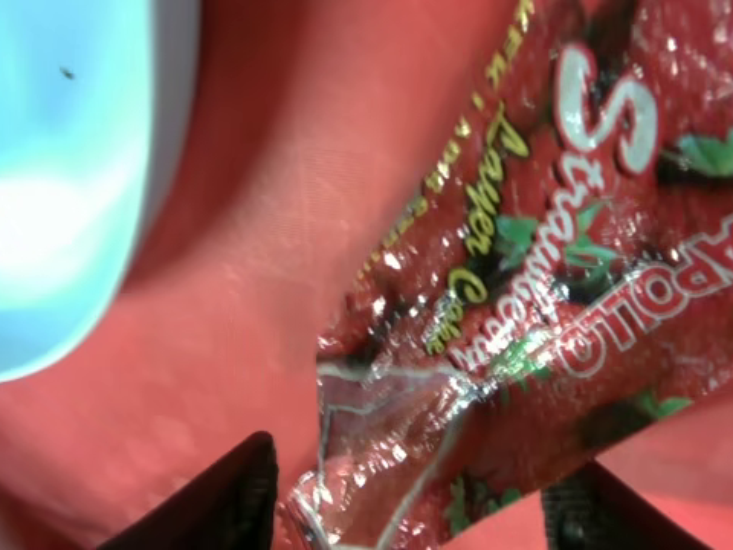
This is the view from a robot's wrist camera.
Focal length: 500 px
In the gripper's frame, the light blue plate located at (x=58, y=77) sits relative to its pointing line, up or down, at 6.7 cm up.
The light blue plate located at (x=58, y=77) lies ahead of the gripper tips, along the gripper axis, by 1.5 cm.
The off-center distance of the light blue plate located at (x=58, y=77) from the gripper centerline is 5.8 cm to the left.
